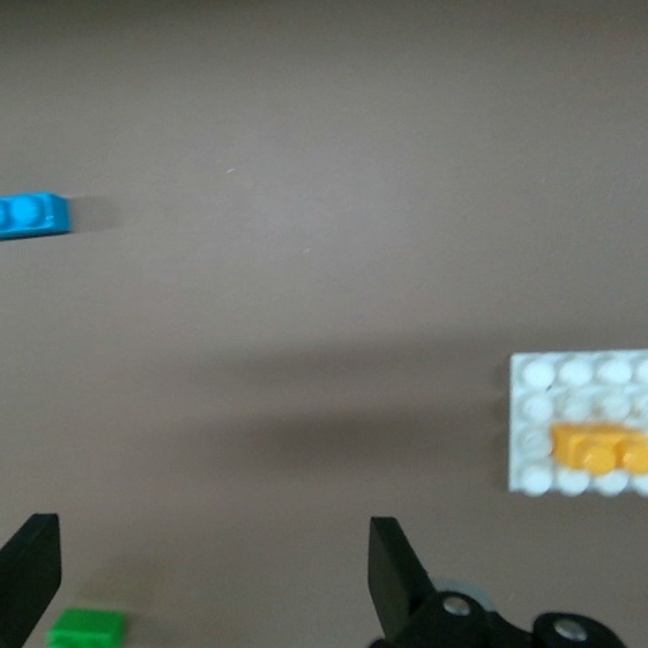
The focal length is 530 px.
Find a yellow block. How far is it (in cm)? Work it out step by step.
Location: (598, 448)
Edge pixels: (604, 424), (604, 473)
Size in the image = 473 - 424 = 49 px
True size ~ 4.2 cm
Distance = focal length * true size / size in the image = 530 * 4.2 / 49 = 45.4 cm
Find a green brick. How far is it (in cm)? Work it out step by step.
Location: (78, 628)
Edge pixels: (51, 628), (124, 628)
Size in the image = 124 - 51 = 73 px
True size ~ 7.2 cm
Distance = focal length * true size / size in the image = 530 * 7.2 / 73 = 52.3 cm
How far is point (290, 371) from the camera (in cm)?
49.7
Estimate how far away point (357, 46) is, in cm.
45.4
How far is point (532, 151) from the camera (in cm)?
45.0
